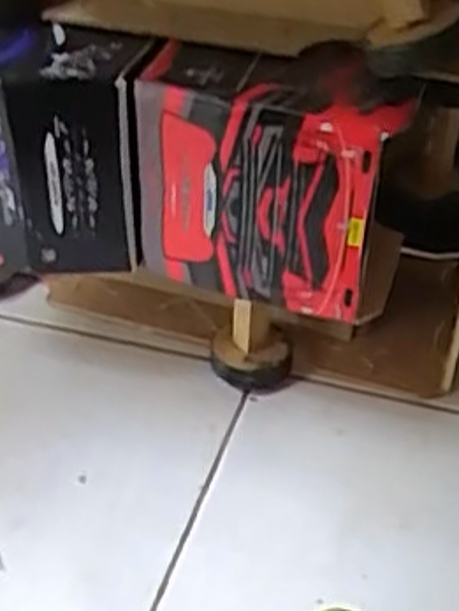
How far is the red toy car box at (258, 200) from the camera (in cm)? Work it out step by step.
Opposite edges: (133, 105), (419, 105)
Real size ≈ 17.0 cm
Size in pixels = 419 − 133 = 286 px
Focal length ≈ 1020 px
Depth = focal length × real size / size in pixels = 1020 × 17.0 / 286 = 60.6 cm
